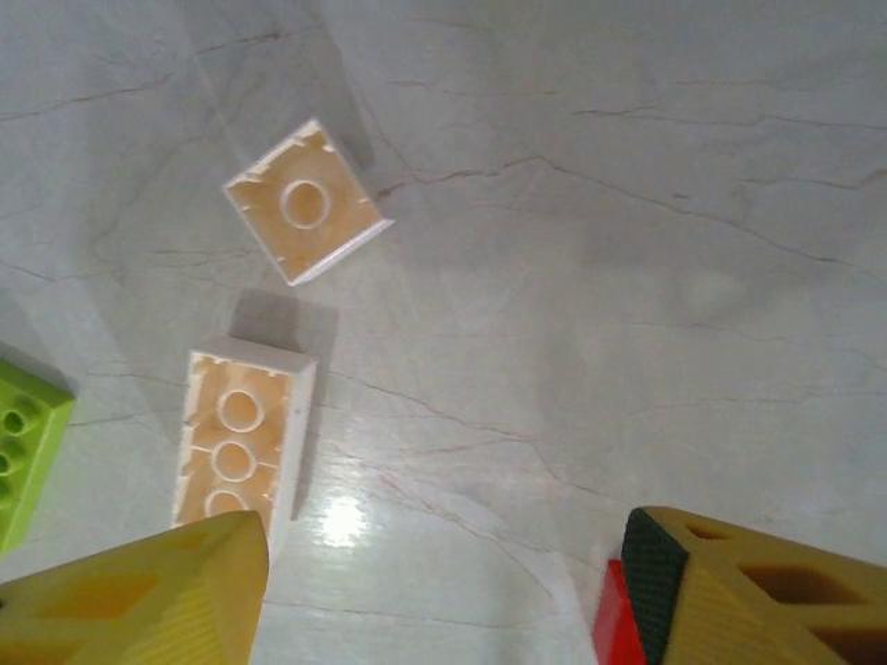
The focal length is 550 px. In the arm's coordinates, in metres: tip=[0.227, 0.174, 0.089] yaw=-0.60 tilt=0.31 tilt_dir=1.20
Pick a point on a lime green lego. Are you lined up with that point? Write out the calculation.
Lime green lego: at (35, 409)
Spot straight below the gripper: (462, 405)
Gap right in the picture ≈ -0.137 m
Gap up in the picture ≈ 0.001 m
Picture right, in the arm's axes = (cos(yaw), sin(yaw)) = (cos(-0.60), sin(-0.60)) = (0.825, -0.565)
Picture up, in the arm's axes = (-sin(yaw), cos(yaw)) = (0.565, 0.825)
Move = gap right × picture right + gap up × picture up = -0.137 × (0.825, -0.565) + 0.001 × (0.565, 0.825) = (-0.112, 0.078) m
Goal = tip + move = (0.227, 0.174) + (-0.112, 0.078) = (0.115, 0.252) m
Distance to move = √((-0.112)² + 0.078²) = 0.136 m
Lined up (within 0.02 m)? 0.136 ≥ 0.02, so no
